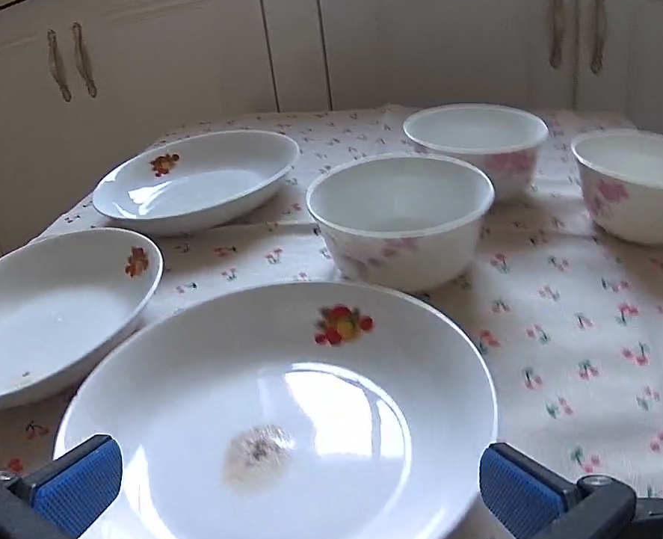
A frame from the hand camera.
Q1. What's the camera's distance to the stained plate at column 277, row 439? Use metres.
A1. 0.238 m.

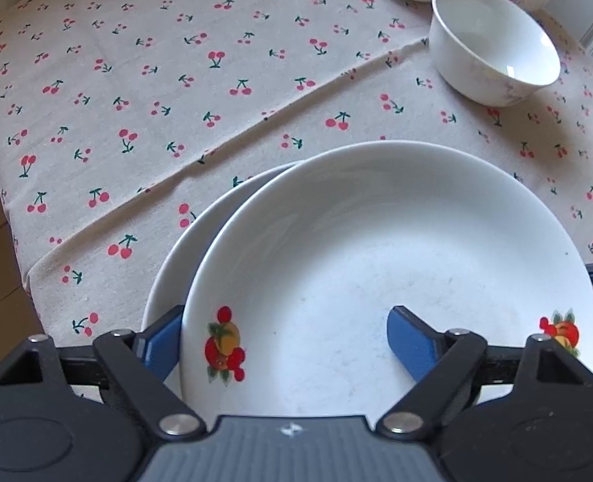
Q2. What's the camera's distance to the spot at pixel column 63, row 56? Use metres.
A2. 0.237 m.

